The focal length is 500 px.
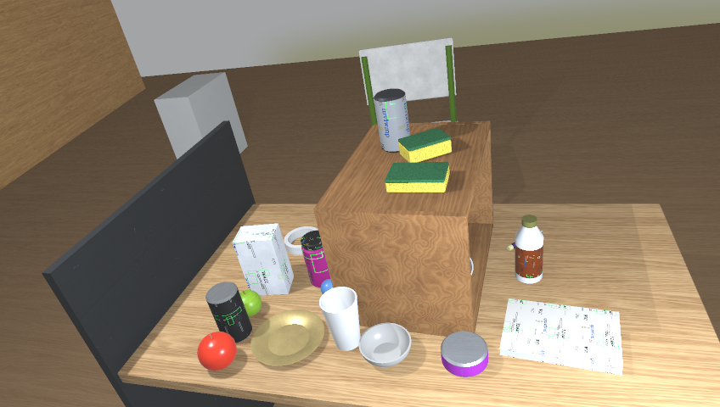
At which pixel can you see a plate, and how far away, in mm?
[287, 337], 1041 mm

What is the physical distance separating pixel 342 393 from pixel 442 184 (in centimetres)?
42.1

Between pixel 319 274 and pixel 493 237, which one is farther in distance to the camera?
pixel 493 237

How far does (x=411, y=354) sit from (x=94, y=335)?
62.5 cm

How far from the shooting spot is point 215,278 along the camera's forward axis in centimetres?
126.8

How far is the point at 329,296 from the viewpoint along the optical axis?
3.225 feet

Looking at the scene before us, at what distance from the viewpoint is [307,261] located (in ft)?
3.709

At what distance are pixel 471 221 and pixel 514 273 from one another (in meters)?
0.212

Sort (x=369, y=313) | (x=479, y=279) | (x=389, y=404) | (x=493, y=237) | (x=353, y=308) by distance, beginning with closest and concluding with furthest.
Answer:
1. (x=389, y=404)
2. (x=353, y=308)
3. (x=369, y=313)
4. (x=479, y=279)
5. (x=493, y=237)

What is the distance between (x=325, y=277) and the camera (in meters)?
1.147

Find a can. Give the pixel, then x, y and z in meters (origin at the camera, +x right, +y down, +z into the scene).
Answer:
(229, 310), at (-0.265, 0.218, 1.010)

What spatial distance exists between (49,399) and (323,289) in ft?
4.799

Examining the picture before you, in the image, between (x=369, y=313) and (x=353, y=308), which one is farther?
(x=369, y=313)

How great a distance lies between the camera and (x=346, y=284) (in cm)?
98.7

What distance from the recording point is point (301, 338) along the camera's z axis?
3.386 ft

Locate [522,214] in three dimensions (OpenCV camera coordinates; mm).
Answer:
(421, 30, 1287)

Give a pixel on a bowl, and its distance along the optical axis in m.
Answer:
[385,344], 0.982 m

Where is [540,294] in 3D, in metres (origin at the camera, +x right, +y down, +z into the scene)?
(0.376, 0.190, 1.035)

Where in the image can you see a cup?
(343, 320)

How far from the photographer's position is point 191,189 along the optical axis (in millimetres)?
1275

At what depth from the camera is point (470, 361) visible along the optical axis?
34.45 inches
